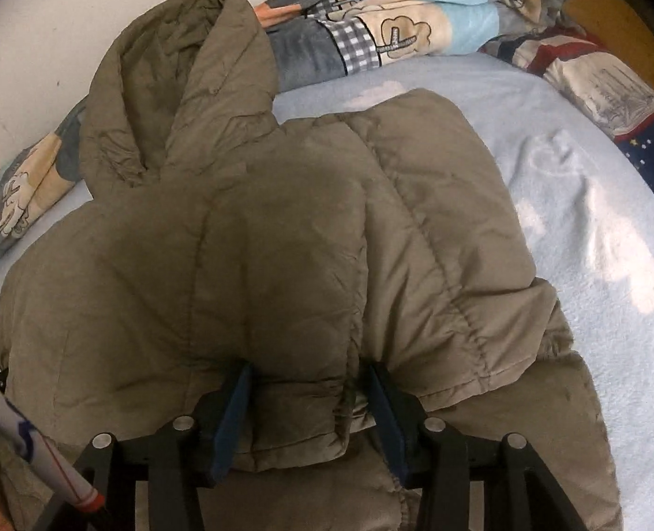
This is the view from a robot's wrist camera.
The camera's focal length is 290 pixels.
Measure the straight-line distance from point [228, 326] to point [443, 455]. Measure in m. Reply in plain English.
The 3D distance between point [228, 326] and point [443, 455] comes to 0.089 metres.

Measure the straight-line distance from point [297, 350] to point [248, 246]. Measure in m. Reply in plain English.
The 3D distance between point [297, 350] and point [248, 246] comes to 0.050 metres.

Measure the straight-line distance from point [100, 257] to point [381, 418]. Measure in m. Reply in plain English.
The 3D distance between point [100, 257] and point [381, 418] comes to 0.146 metres.

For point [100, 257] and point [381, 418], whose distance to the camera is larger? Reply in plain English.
From the camera's viewpoint, the farther of point [100, 257] and point [381, 418] is point [100, 257].

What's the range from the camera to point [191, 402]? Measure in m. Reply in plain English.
The range from the camera to point [191, 402] is 0.094 metres.

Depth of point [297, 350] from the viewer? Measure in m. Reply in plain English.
The distance between the lens and point [297, 350] is 0.099 metres.

